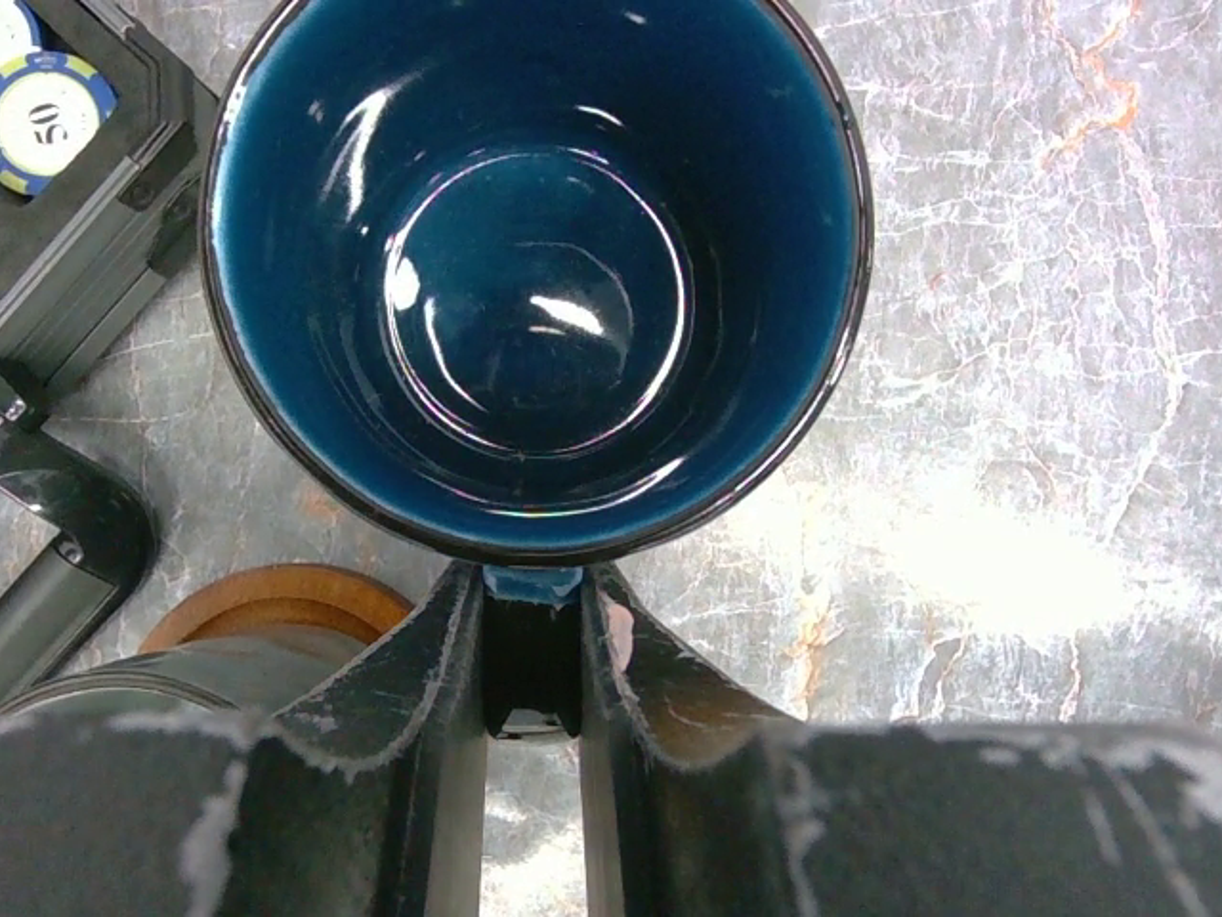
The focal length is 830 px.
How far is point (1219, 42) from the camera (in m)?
0.231
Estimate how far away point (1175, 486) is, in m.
0.226
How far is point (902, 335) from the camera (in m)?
0.235
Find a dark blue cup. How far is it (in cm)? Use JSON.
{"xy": [539, 228], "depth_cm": 15.5}
